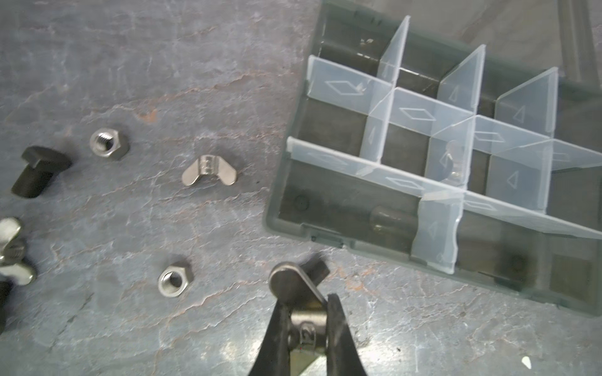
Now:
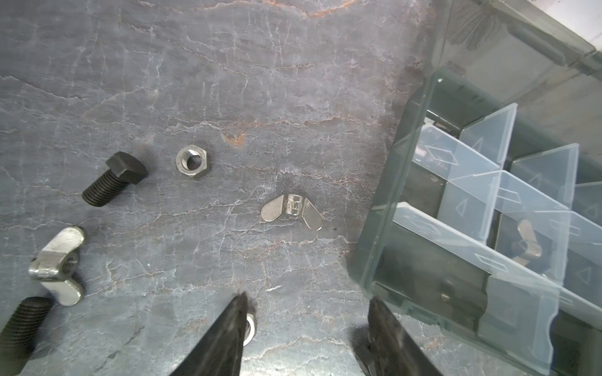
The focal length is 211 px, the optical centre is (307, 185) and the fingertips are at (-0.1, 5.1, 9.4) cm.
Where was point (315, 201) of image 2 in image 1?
[234, 159]
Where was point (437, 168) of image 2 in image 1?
[349, 103]
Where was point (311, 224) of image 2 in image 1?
[225, 179]
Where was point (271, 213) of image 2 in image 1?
[190, 177]
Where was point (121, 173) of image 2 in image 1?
[36, 163]
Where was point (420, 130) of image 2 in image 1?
[308, 65]
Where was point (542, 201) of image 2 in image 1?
[448, 112]
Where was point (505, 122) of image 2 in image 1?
[400, 38]
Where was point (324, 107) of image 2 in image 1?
[231, 67]
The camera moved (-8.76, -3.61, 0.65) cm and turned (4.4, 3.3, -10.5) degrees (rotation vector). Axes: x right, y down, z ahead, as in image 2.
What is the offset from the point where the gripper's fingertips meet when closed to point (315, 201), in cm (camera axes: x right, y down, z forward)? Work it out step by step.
Match in image 1: (234, 159)
Lens distortion: small
With the camera's turn undone = (234, 159) rotated by (-4.4, -3.3, 10.5) degrees = (225, 161)
Parallax in x = 225 - 315 = -90 px
Pixels from centre = 225 - 307 = -82 px
Depth = (focal length * move right - pixels from centre * move ahead) / parallax = (211 * (-8.76) - (-82) * 0.65) / (-90) = (-1848.36 - (-53.3)) / (-90) = -1795.06 / (-90) = 19.9 cm
Right of the camera = (x - centre x) * depth / focal length = (315 - 307) * 19.9 / 211 = 0.8 cm
Down from the camera = (y - centre y) * depth / focal length = (201 - 185) * 19.9 / 211 = 1.5 cm
Offset = (right, down, depth) - fingertips = (0.8, 1.5, 19.9) - (-0.1, 5.1, 9.4) = (0.9, -3.6, 10.5) cm
Would the fingertips close on that exact spot? no
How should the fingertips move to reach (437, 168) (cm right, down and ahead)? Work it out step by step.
Match in image 1: (349, 103)
Lens distortion: small
With the camera's turn undone = (349, 103) rotated by (-4.4, -3.3, 10.5) degrees = (348, 129)
Parallax in x = 348 - 437 = -89 px
Pixels from centre = 348 - 307 = 41 px
Depth = (focal length * move right - pixels from centre * move ahead) / parallax = (211 * (-8.76) - 41 * 0.65) / (-89) = (-1848.36 - 26.65) / (-89) = -1875.01 / (-89) = 21.1 cm
Right of the camera = (x - centre x) * depth / focal length = (437 - 307) * 21.1 / 211 = 13.0 cm
Down from the camera = (y - centre y) * depth / focal length = (168 - 185) * 21.1 / 211 = -1.7 cm
Offset = (right, down, depth) - fingertips = (13.0, -1.7, 21.1) - (-0.1, 5.1, 9.4) = (13.1, -6.8, 11.7) cm
Would the fingertips close on that exact spot? no
